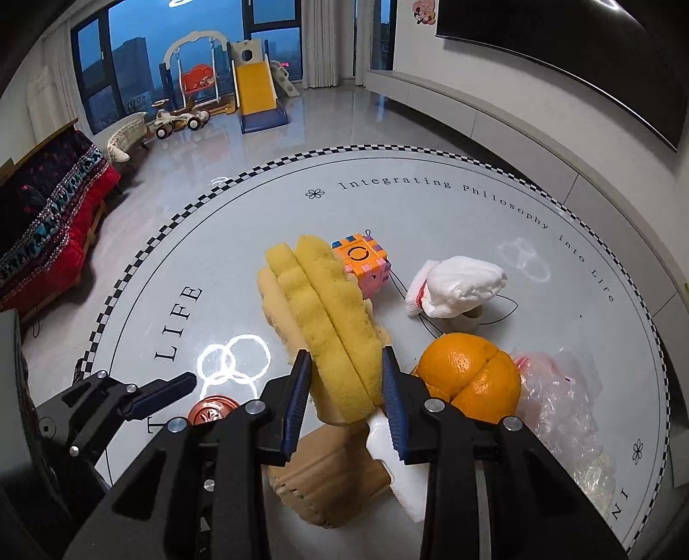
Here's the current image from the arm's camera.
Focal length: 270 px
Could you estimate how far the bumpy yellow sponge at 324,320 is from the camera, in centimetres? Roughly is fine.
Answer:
12 cm
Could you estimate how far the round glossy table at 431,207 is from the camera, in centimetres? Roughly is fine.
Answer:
31 cm
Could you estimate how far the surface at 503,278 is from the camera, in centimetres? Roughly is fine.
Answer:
18 cm
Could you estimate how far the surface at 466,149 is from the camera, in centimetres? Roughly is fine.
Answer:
146 cm
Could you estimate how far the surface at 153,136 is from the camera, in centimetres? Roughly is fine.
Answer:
174 cm
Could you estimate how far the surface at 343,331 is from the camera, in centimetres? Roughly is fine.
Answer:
12 cm
